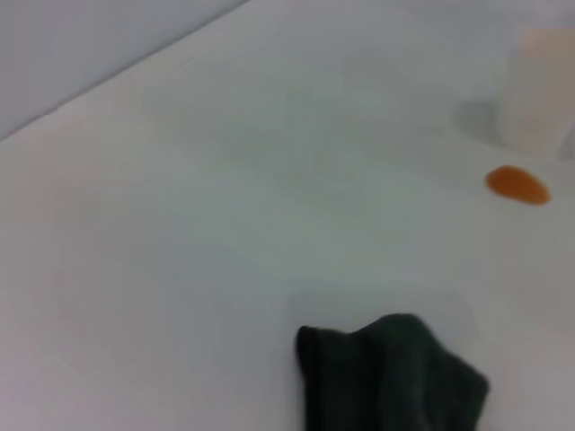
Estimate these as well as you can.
- Tell me if point (473, 89) is farther away than point (420, 394). (yes/no)
- yes
- Which sits closer to the camera, point (76, 371) or point (289, 259), in this frame? Reply in plain English.
- Point (76, 371) is nearer the lens.
- depth from camera for point (349, 357)
Reply in plain English.
- Roughly 28.6 cm.
